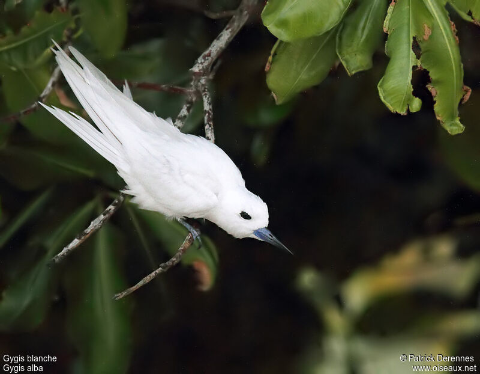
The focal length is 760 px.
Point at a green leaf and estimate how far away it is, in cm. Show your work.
Location: (176, 239)
Opposite edges: (132, 205), (216, 274)
Span in pixels = sqrt((216 - 132)^2 + (274 - 205)^2) = 109 px
True span: about 11.4 cm
Distance = focal length * true span / span in pixels = 760 * 11.4 / 109 = 79.5 cm
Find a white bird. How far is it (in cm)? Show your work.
Location: (161, 157)
Opposite edges: (54, 52), (288, 251)
Span in pixels = sqrt((288 - 54)^2 + (251 - 52)^2) = 307 px
True span: about 26.1 cm
Distance = focal length * true span / span in pixels = 760 * 26.1 / 307 = 64.6 cm
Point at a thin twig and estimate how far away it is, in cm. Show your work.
Location: (160, 268)
Opposite edges: (114, 299), (193, 241)
Span in pixels = sqrt((193 - 114)^2 + (299 - 241)^2) = 98 px
True span: about 8.4 cm
Distance = focal length * true span / span in pixels = 760 * 8.4 / 98 = 65.1 cm
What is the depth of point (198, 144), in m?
0.656
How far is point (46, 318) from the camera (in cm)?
80.3
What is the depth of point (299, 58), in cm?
66.6
